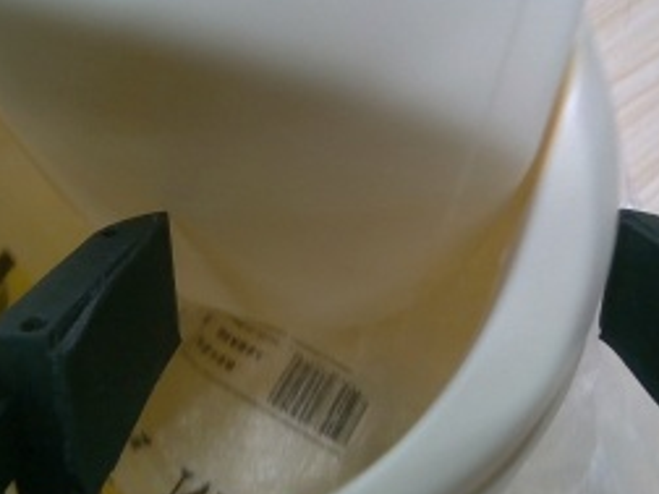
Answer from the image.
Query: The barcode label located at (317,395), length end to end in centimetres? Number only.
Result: 3.4
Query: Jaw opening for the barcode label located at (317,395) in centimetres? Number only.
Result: 2.2
